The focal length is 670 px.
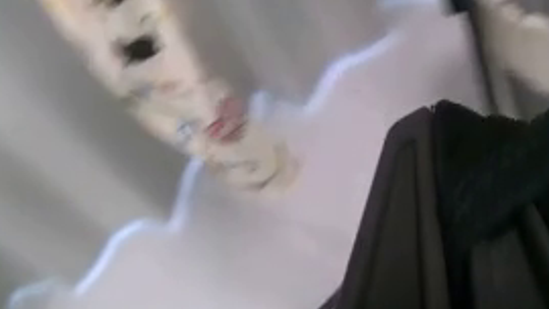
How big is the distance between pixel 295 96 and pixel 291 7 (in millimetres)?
207

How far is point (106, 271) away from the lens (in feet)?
4.431

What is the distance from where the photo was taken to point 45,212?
4.122 feet

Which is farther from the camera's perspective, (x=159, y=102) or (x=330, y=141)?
(x=330, y=141)

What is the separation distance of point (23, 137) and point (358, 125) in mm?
609

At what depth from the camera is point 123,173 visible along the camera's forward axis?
4.219 feet

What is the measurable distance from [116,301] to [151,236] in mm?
138

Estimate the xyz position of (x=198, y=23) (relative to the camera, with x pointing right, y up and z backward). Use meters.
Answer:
(-0.132, 0.233, -1.206)

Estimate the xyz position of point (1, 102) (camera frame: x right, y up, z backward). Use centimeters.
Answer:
(-42.0, 8.1, -110.0)

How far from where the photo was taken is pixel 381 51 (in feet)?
4.662

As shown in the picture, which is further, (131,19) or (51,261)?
(51,261)

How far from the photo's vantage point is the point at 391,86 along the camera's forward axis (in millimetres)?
1362

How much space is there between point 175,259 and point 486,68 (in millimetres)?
713

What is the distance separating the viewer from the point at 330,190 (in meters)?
1.280

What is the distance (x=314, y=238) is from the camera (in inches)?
48.62

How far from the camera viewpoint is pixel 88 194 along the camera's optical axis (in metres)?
1.277

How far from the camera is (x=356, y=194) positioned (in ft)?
4.098

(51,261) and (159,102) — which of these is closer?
(159,102)

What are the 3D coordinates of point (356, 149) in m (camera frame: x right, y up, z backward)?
(0.166, 0.009, -1.312)

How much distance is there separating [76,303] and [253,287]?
14.05 inches

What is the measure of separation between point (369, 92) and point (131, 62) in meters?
0.872
